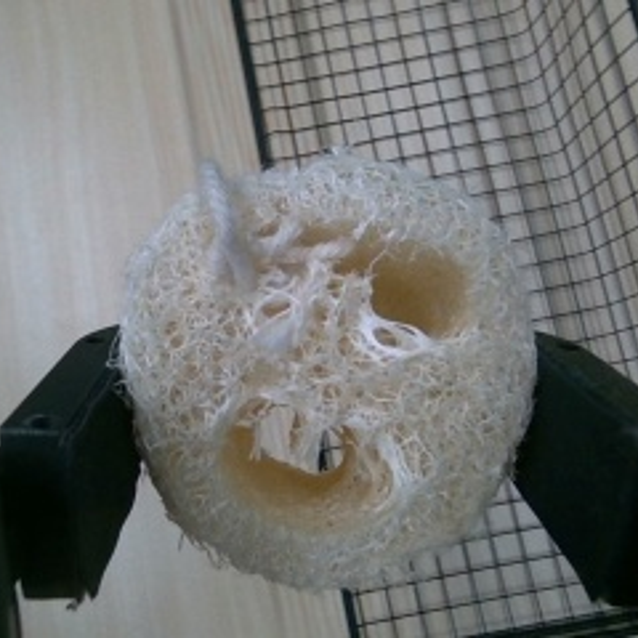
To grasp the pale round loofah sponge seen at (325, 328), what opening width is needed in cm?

Probably around 5.6 cm.

